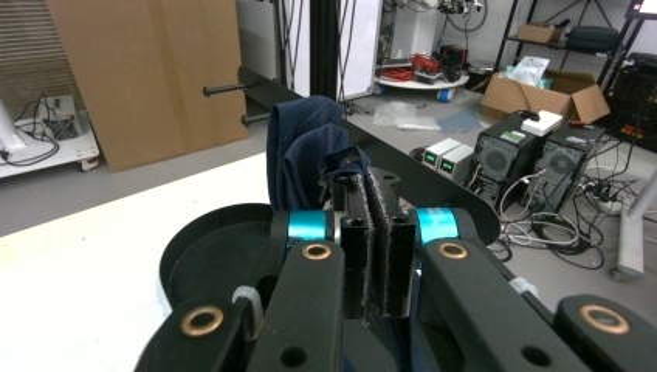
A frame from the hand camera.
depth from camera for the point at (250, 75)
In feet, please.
0.9 ft
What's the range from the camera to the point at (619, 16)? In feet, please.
7.4 ft
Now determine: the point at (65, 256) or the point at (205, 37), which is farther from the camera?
the point at (205, 37)
